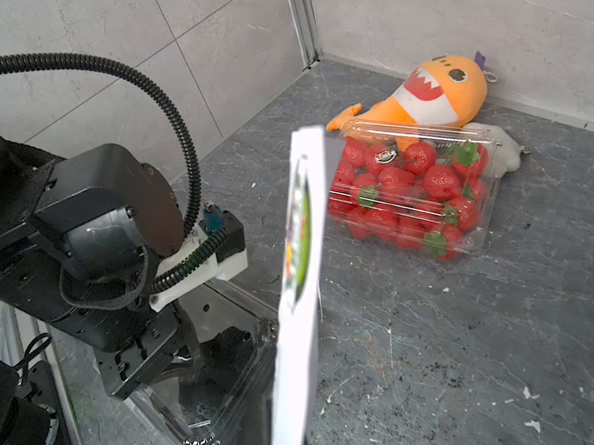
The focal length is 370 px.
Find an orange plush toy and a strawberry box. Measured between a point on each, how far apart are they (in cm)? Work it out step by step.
Orange plush toy: pixel (438, 96), depth ≈ 49.8 cm
Strawberry box: pixel (416, 177), depth ≈ 45.8 cm
Offset across the image ≈ 11.3 cm
Depth offset = 49.8 - 45.8 = 4.0 cm
Distance = √(offset across the image² + depth offset²) = √(11.3² + 4.0²) = 12.0 cm
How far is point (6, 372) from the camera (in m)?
0.397
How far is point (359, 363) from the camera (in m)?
0.392
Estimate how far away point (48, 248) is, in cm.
18.5
